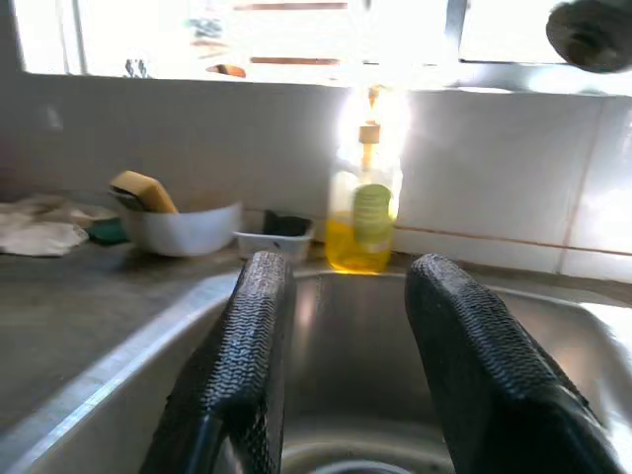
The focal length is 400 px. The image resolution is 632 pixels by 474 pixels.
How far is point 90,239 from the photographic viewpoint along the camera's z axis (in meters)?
0.49

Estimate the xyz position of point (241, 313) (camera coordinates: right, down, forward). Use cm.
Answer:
(-1.3, 1.4, 7.0)

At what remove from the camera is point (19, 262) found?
41.9 centimetres

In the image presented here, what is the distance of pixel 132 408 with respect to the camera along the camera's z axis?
0.26 meters

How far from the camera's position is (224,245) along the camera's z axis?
0.45 meters

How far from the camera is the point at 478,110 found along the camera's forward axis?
418 millimetres

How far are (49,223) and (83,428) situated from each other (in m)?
0.39

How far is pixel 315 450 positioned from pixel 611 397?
0.28 m

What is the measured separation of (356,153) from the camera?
1.333 feet

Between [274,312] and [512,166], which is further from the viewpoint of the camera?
[512,166]

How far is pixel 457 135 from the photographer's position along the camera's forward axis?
0.43 metres

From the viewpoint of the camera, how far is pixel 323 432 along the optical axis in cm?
41.7

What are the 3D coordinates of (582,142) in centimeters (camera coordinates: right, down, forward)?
(26.8, -9.0, 40.2)

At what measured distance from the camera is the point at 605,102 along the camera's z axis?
389mm

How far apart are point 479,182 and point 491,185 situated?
0.01 metres

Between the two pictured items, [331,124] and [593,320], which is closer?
[593,320]

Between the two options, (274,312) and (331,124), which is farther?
(331,124)

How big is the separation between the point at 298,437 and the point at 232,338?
39.6cm

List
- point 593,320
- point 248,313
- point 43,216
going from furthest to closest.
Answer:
point 43,216 > point 593,320 > point 248,313

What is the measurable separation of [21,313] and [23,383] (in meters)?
0.10

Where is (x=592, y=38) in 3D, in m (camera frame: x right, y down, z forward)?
(0.126, -0.088, 0.182)

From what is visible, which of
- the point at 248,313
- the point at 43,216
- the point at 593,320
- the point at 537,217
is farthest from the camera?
the point at 43,216

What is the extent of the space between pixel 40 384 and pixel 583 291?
0.47 meters
